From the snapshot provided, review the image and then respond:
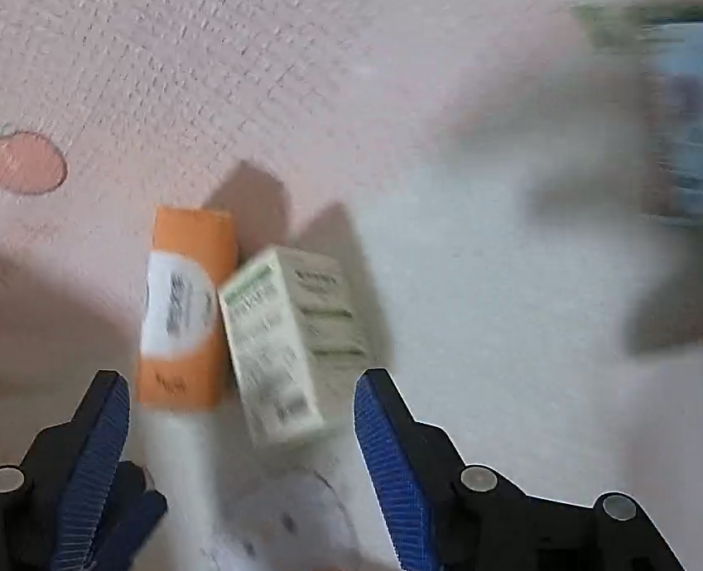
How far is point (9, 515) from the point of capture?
63mm

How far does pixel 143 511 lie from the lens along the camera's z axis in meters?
0.209

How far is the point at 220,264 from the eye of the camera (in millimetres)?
273

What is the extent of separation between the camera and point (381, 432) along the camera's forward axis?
0.105 m

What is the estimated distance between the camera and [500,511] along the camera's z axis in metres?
0.078

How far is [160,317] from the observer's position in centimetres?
25.9

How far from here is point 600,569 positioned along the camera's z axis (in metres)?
0.066
